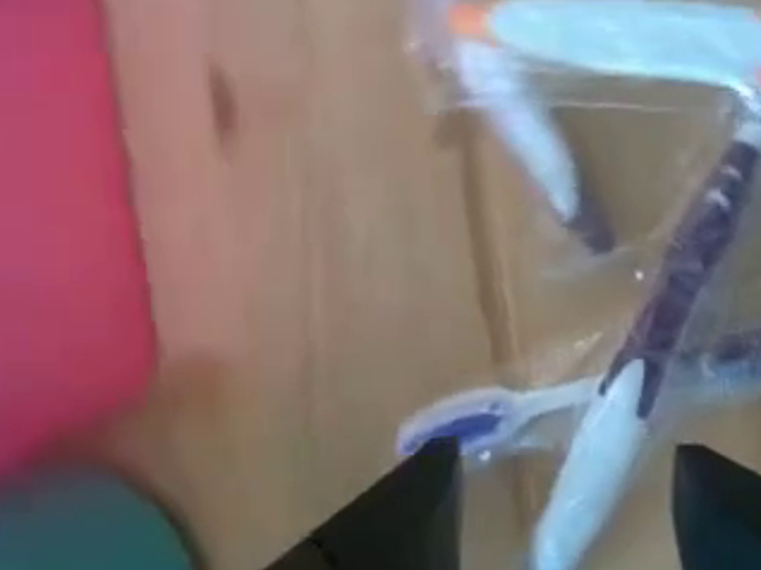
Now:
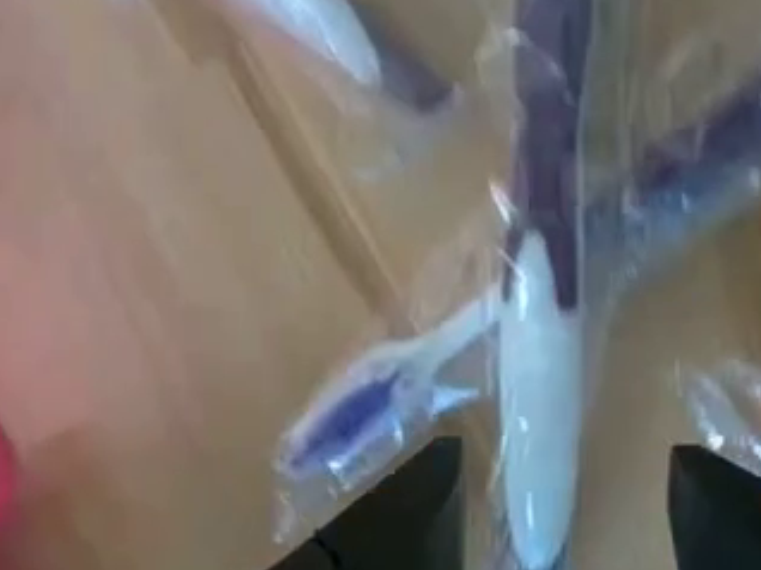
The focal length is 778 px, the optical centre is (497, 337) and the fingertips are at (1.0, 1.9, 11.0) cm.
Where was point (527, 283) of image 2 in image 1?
[620, 389]
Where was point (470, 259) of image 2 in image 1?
[585, 357]
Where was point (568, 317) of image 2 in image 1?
[639, 420]
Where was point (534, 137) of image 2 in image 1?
[664, 301]
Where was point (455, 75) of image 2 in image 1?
[627, 240]
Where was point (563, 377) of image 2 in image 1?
[623, 459]
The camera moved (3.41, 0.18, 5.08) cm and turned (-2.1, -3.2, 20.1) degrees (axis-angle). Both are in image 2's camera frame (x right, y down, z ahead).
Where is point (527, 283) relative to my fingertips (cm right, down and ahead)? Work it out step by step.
Same point in image 1: (620, 389)
Lens distortion: small
Without the rotation = (620, 389) rotated by (2.1, 3.2, -20.1) degrees = (670, 308)
Parallax in x = 670 − 527 = 143 px
Pixels from centre = 670 − 497 = 173 px
Depth = (focal length × move right − pixels from centre × move ahead) / parallax = (778 × 3.41 − 173 × 5.08) / 143 = (2652.98 − 878.84) / 143 = 1774.14 / 143 = 12.4 cm
Right of the camera = (x − centre x) × depth / focal length = (527 − 497) × 12.4 / 778 = 0.5 cm
Down from the camera = (y − centre y) × depth / focal length = (283 − 337) × 12.4 / 778 = -0.9 cm
Offset = (right, down, depth) − fingertips = (0.5, -0.9, 12.4) − (1.0, 1.9, 11.0) = (-0.5, -2.8, 1.4) cm
Between the fingers? no
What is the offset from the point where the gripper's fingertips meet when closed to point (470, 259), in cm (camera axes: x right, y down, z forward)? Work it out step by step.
Same point in image 1: (585, 357)
Lens distortion: small
Without the rotation = (585, 357) rotated by (2.1, 3.2, -20.1) degrees = (625, 290)
Parallax in x = 625 − 470 = 155 px
Pixels from centre = 625 − 497 = 128 px
Depth = (focal length × move right − pixels from centre × move ahead) / parallax = (778 × 3.41 − 128 × 5.08) / 155 = (2652.98 − 650.24) / 155 = 2002.74 / 155 = 12.9 cm
Right of the camera = (x − centre x) × depth / focal length = (470 − 497) × 12.9 / 778 = -0.4 cm
Down from the camera = (y − centre y) × depth / focal length = (259 − 337) × 12.9 / 778 = -1.3 cm
Offset = (right, down, depth) − fingertips = (-0.4, -1.3, 12.9) − (1.0, 1.9, 11.0) = (-1.4, -3.2, 1.9) cm
Between the fingers? no
